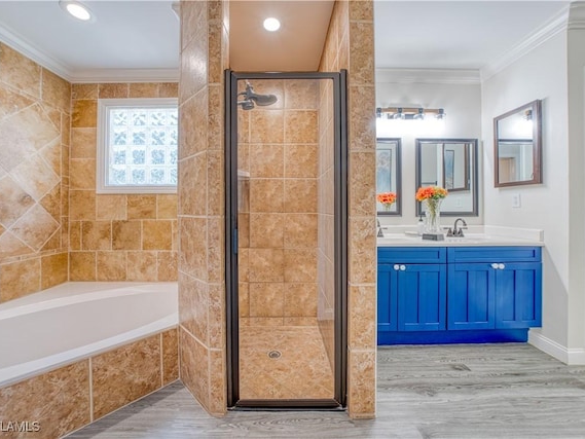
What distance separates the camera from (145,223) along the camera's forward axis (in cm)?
293

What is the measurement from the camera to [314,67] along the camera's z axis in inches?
109

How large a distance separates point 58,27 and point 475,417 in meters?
3.79

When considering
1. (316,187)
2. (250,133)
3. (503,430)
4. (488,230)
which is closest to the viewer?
(503,430)

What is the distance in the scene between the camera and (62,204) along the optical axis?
2869 millimetres

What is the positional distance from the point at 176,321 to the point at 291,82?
166cm

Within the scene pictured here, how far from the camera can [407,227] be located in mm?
2966

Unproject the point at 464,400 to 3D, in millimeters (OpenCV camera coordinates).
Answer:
(1002, 1055, 1724)

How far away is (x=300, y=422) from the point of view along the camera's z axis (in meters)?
1.55

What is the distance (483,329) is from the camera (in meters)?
2.39

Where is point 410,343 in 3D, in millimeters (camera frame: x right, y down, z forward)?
(991, 1041, 2483)

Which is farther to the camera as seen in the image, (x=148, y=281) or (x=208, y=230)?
(x=148, y=281)

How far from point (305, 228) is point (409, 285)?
3.10 feet

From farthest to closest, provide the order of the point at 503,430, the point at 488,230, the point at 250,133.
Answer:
the point at 488,230, the point at 250,133, the point at 503,430

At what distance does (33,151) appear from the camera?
102 inches

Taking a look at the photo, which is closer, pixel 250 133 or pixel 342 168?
pixel 342 168

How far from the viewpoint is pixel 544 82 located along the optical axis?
2319 millimetres

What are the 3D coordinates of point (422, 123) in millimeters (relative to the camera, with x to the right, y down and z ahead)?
(1300, -958, 2971)

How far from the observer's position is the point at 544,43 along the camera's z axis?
7.58ft

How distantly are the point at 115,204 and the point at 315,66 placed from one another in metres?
2.31

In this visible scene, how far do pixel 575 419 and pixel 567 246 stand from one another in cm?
115

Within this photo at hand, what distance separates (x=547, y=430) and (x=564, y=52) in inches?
97.0

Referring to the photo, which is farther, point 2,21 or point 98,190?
point 98,190
